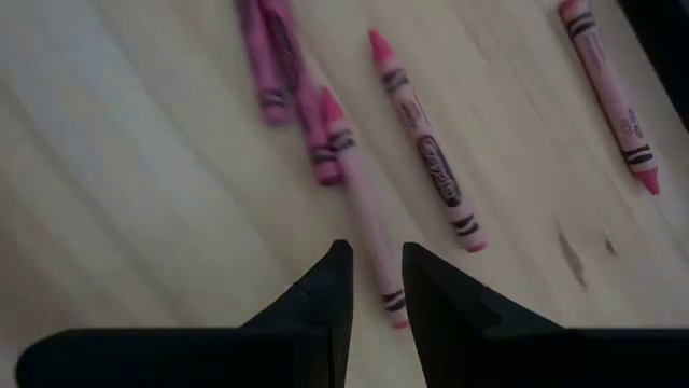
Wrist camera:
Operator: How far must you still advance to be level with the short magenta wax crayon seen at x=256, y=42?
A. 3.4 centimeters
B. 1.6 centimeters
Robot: A
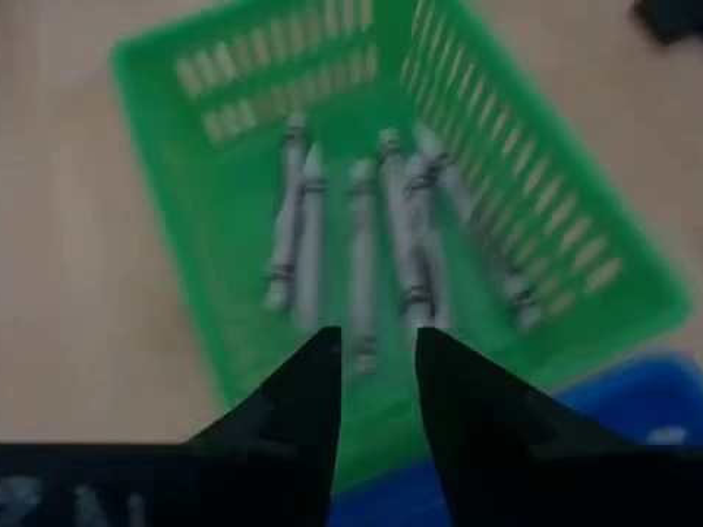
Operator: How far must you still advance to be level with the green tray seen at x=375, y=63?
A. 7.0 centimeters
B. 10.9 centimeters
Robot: B
